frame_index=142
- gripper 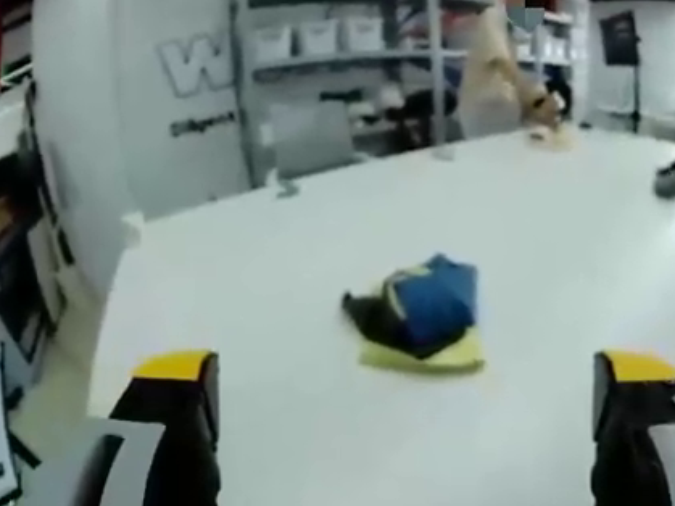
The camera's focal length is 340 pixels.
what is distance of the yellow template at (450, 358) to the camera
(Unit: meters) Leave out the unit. 0.390
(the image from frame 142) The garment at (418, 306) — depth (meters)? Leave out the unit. 0.422
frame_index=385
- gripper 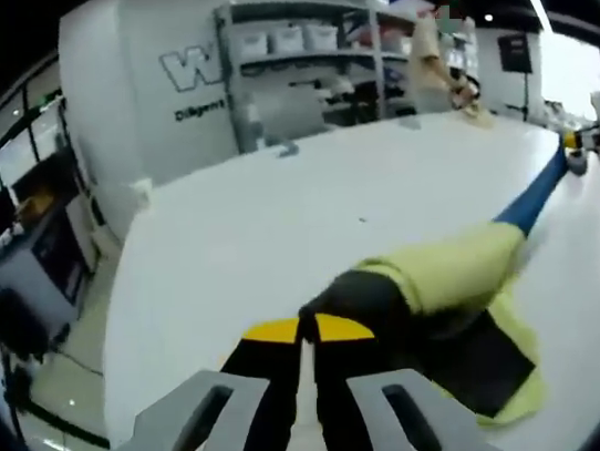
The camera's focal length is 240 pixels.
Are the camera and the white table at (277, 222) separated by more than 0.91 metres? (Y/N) N
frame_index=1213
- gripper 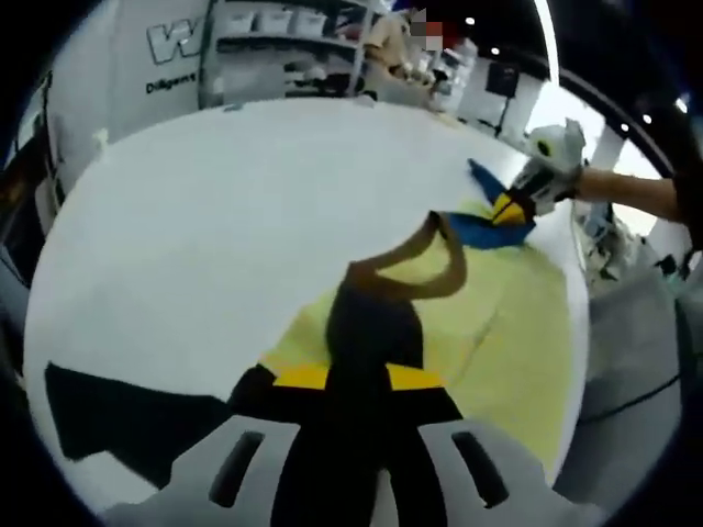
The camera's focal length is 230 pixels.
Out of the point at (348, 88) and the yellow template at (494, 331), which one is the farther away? point at (348, 88)
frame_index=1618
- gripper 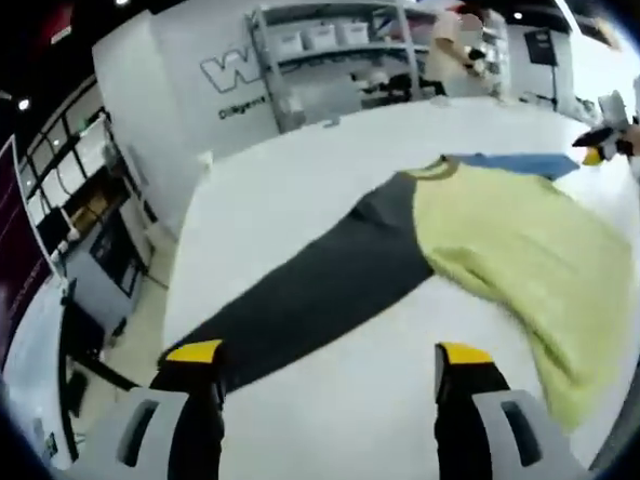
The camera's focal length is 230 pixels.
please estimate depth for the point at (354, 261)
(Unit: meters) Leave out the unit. 0.254
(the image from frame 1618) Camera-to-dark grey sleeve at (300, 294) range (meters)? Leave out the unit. 0.237
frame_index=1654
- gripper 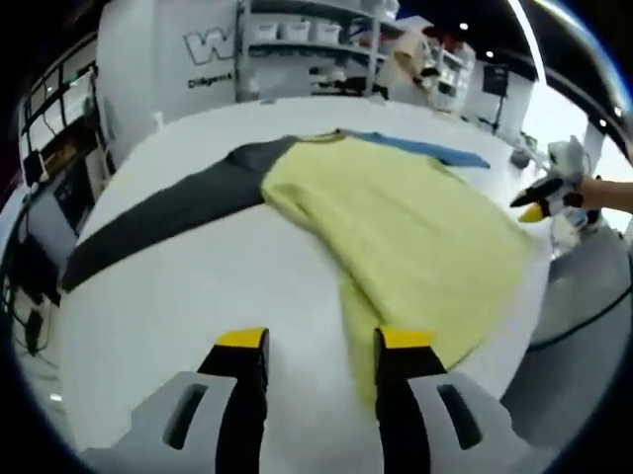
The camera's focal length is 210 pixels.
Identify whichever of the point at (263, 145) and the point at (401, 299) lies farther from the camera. point at (263, 145)
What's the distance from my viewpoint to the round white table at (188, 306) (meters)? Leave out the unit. 0.135
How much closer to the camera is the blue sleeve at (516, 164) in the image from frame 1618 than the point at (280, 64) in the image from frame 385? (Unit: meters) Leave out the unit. 1.826
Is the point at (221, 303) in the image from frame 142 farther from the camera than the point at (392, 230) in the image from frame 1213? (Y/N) Y
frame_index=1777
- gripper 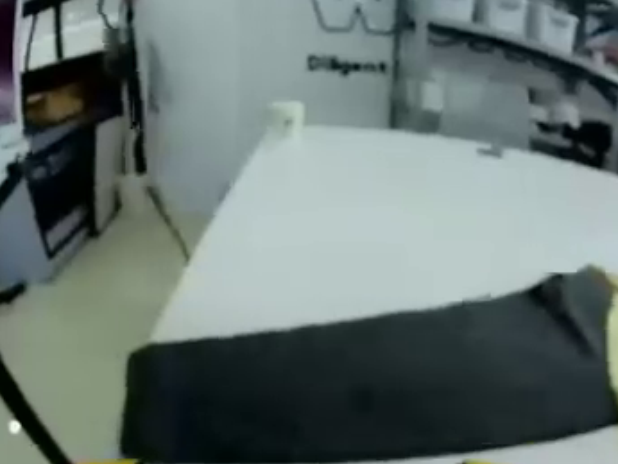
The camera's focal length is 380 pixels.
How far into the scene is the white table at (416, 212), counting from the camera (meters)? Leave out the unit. 0.454
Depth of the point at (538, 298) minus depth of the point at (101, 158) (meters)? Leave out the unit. -1.673
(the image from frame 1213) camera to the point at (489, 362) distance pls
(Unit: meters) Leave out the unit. 0.150
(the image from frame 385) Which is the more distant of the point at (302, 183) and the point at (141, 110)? point at (141, 110)
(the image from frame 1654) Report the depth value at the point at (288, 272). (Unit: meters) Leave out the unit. 0.168
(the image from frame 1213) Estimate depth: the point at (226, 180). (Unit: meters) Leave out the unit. 0.261
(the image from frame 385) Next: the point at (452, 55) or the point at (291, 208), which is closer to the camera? point at (291, 208)
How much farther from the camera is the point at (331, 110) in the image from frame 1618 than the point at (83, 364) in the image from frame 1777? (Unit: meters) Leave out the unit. 0.425
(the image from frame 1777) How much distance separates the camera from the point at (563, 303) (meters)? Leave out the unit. 0.276
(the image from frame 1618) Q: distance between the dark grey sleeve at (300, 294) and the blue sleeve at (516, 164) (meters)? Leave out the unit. 0.490
